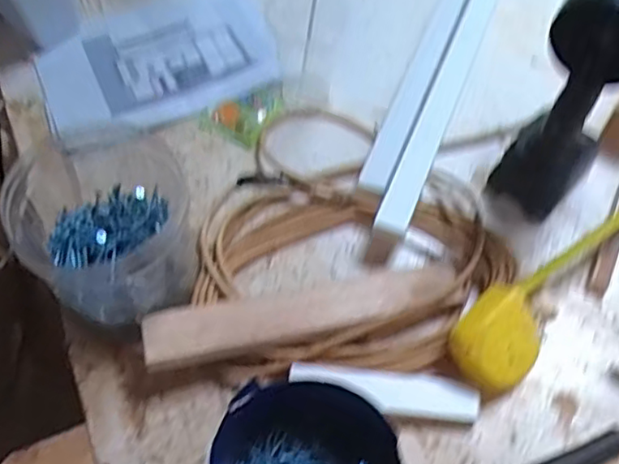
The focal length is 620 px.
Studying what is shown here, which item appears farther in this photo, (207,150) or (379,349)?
(207,150)

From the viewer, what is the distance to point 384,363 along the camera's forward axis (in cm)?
55.7

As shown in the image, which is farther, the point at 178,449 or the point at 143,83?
the point at 143,83

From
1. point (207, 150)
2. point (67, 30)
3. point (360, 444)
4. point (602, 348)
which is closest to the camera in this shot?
point (360, 444)

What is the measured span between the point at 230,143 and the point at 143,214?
15.5 centimetres

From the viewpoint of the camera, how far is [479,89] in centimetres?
74.2

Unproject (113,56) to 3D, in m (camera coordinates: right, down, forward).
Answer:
(-0.244, -0.219, 0.768)

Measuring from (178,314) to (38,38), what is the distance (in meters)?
0.423

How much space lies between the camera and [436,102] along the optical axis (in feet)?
2.281

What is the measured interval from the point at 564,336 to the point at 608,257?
0.094 meters

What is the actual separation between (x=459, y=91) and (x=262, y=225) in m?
0.284

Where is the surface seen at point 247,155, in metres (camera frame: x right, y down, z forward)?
(-0.070, -0.086, 0.693)

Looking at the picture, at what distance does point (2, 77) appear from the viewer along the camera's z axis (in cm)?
75.9

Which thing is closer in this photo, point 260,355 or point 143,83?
point 260,355

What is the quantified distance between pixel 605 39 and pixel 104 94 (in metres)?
0.537

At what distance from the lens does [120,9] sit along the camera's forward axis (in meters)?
0.821

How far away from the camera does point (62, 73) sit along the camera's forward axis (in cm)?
75.2

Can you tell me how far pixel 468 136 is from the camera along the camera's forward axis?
0.704 meters

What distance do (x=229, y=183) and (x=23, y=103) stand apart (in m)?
0.279

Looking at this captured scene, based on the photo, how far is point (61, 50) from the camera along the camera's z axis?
765 millimetres

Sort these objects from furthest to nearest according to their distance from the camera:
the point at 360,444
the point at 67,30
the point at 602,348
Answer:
the point at 67,30 > the point at 602,348 > the point at 360,444

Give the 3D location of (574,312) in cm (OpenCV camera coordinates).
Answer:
(25.5, 7.8, 60.0)

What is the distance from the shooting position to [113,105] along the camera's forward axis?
0.729m
